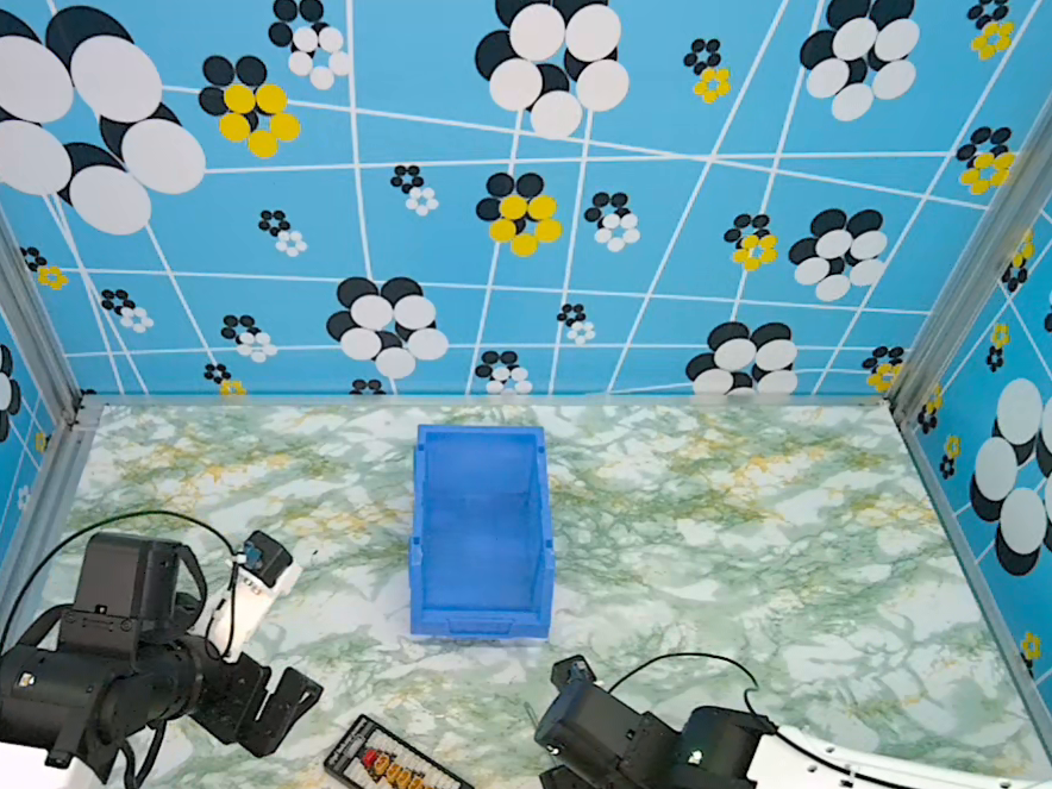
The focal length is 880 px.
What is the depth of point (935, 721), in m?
0.925
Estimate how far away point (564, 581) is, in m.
1.041
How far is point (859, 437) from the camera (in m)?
1.184
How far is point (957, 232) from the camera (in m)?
1.048
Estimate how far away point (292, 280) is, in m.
1.103
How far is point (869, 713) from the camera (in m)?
0.932
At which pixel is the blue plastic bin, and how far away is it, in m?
(482, 524), 1.095 m
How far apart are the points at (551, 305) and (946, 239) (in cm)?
47.7
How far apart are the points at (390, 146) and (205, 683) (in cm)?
64.3
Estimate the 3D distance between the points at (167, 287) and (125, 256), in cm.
6.3
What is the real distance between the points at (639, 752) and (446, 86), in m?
0.700
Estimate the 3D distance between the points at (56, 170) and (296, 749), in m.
0.697
